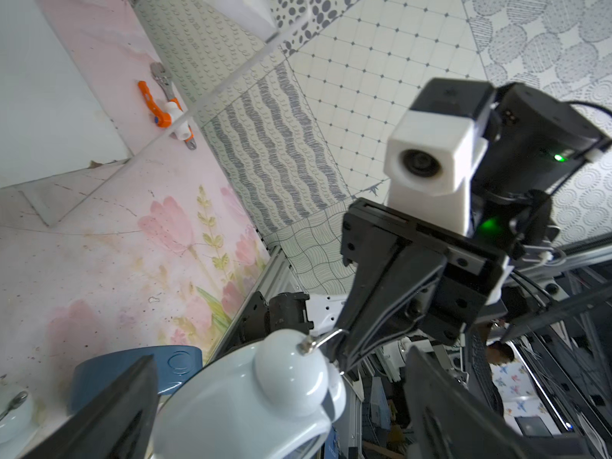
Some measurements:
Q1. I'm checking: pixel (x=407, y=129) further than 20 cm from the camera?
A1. no

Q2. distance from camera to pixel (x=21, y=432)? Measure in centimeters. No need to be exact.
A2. 17 cm from the camera.

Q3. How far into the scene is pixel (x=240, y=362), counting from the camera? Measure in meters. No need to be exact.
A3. Estimated at 0.12 m.

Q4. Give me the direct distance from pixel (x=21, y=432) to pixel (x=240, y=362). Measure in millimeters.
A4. Roughly 194 mm.

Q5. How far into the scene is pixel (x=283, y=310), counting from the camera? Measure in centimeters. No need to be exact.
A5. 44 cm, roughly.

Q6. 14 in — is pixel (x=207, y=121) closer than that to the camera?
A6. no

